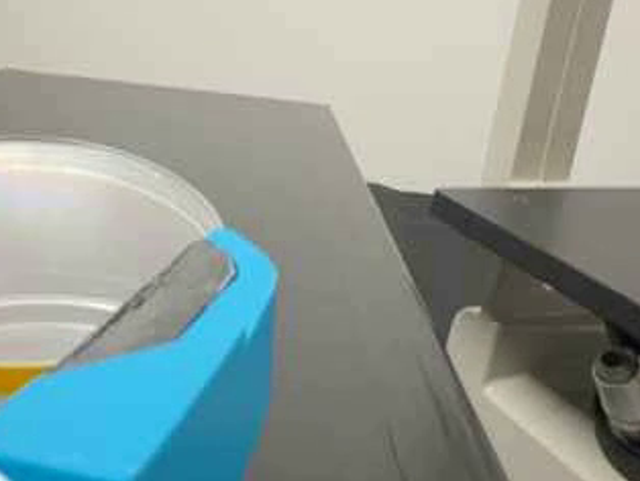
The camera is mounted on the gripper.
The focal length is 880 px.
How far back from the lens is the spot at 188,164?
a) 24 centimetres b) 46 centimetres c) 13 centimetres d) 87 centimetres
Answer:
b
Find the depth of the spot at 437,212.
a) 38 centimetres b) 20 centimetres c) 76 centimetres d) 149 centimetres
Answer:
a
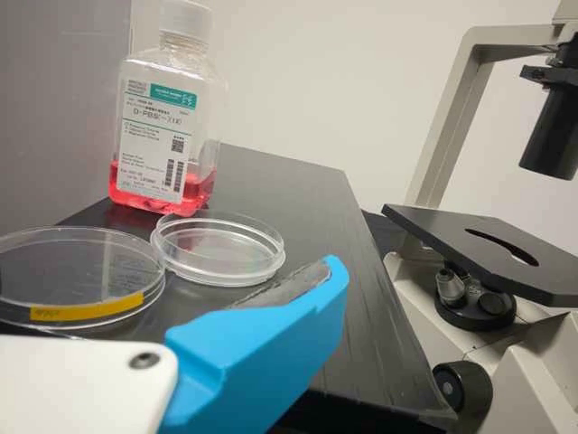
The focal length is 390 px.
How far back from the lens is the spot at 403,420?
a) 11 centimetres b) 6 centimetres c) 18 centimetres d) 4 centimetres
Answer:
c
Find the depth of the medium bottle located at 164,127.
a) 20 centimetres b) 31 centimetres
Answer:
b
